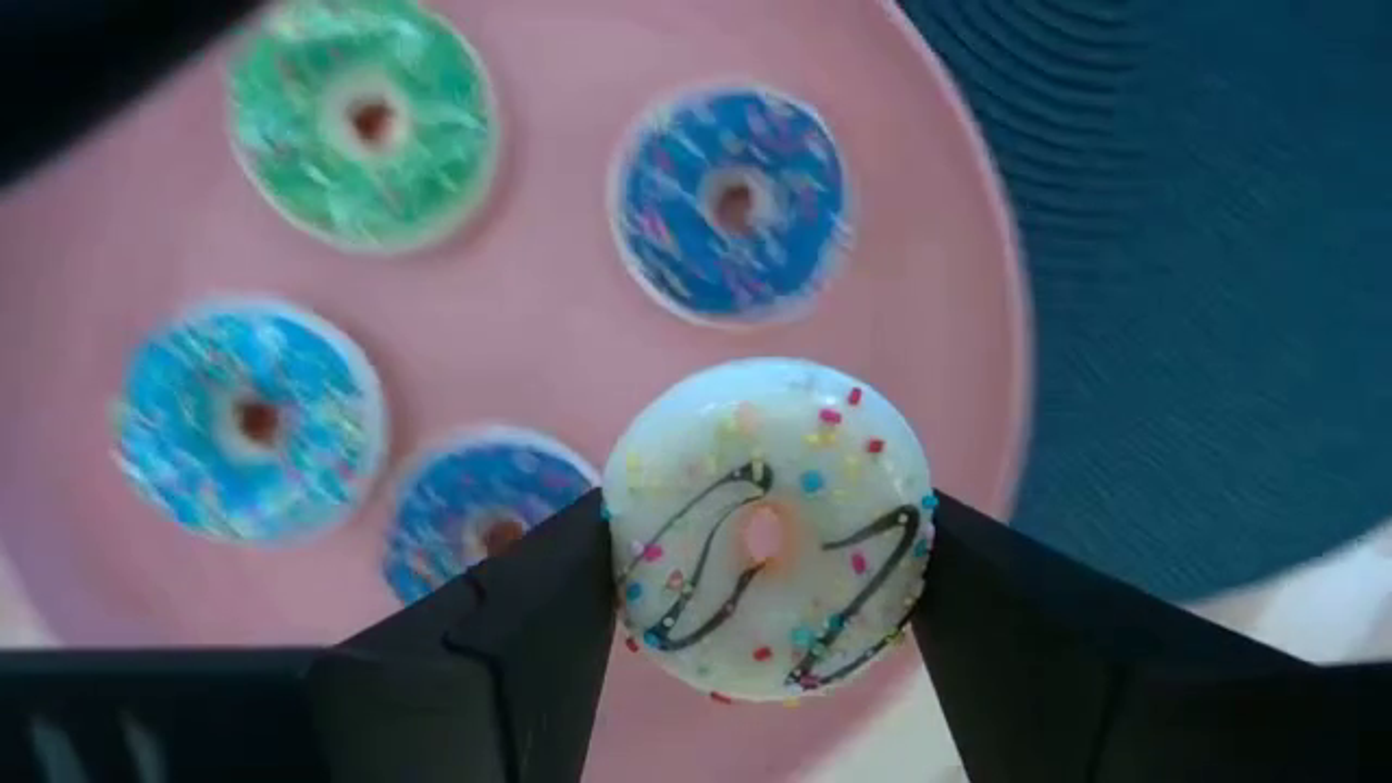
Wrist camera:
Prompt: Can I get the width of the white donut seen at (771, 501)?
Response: 4.1 centimeters

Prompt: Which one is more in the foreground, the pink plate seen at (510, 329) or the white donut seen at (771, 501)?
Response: the white donut

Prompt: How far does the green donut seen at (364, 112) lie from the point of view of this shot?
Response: 13.2 centimeters

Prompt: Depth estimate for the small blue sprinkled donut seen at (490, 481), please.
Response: 14.3 centimeters

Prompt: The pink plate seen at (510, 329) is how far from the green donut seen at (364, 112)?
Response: 4.9 centimeters

